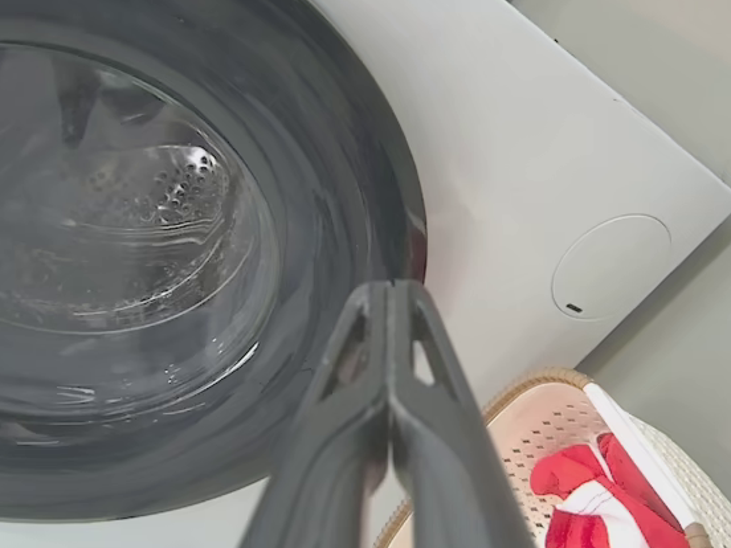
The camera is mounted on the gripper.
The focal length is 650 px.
Input: Range to the point at <592, 502> (centimetres)? Reply in plain English.
Output: The point at <592, 502> appears at a camera distance of 43.4 centimetres.
Input: If I drew a straight line from the point at <289, 258> to the point at <88, 16>, how long would it be (centimetres)? Reply in plain English.
Output: The point at <289, 258> and the point at <88, 16> are 18.8 centimetres apart.
Input: Distance of the point at <289, 258> from the lens (centimetres)? Reply in plain English.
Output: In camera coordinates, the point at <289, 258> has a depth of 46.4 centimetres.
Input: Could you estimate how far the point at <125, 481> is from the camera (centimetres)? Reply in plain English.
Output: From the lens, the point at <125, 481> is about 54.0 centimetres away.
